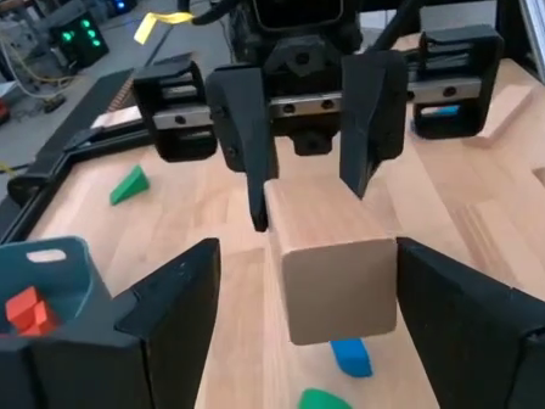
Input: Check: the blue block at (352,358) lies to the left of the end effector?
Output: No.
Input: What is the two-direction offset between the gripper axis and the plain tan block at (333,248)?
Output: Right: 0.5 cm and up: 0.9 cm.
Input: Is the blue block at (352,358) still farther away than 15 cm along the line the tool tip is pointing?
Output: No.
Input: In the image seen by the wrist camera, must the arm shift upward or downward to aim at the blue block at (352,358)?
Output: Down.
